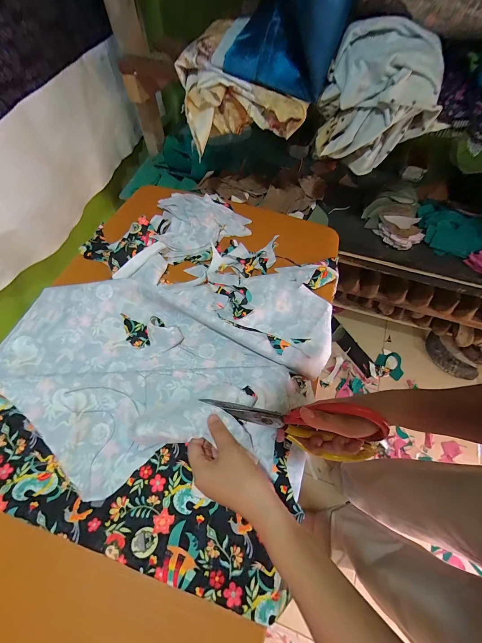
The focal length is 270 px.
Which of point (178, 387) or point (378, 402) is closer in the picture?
point (378, 402)

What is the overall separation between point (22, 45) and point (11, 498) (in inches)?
28.01

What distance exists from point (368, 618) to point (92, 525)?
0.290 metres

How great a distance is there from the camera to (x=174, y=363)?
1.348 ft

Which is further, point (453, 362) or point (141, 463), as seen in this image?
point (453, 362)

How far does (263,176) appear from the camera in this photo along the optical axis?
808 mm

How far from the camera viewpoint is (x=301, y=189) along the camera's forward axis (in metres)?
0.706

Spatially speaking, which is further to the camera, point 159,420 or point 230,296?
point 230,296

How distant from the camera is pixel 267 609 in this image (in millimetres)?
281

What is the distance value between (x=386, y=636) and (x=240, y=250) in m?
0.516

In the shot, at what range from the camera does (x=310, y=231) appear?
592mm

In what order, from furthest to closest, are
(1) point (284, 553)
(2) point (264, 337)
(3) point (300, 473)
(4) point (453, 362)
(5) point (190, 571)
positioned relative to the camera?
(4) point (453, 362), (2) point (264, 337), (3) point (300, 473), (5) point (190, 571), (1) point (284, 553)

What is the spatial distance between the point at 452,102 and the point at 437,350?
960 millimetres

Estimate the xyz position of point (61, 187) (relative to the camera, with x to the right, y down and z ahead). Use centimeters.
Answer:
(-41.1, -30.6, 61.3)

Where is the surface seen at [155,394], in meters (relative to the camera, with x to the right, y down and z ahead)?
(-0.122, 0.104, 0.383)

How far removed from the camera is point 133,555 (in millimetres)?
290

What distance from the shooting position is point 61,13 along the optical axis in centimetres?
51.1

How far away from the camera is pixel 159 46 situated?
886 millimetres

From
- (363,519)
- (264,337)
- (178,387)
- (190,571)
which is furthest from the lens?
(363,519)

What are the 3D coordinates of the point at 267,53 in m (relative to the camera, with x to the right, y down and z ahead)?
(0.046, -0.462, 0.462)

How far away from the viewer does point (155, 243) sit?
50.0cm

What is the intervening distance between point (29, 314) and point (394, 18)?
0.745 meters

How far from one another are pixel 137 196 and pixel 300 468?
63.7 centimetres
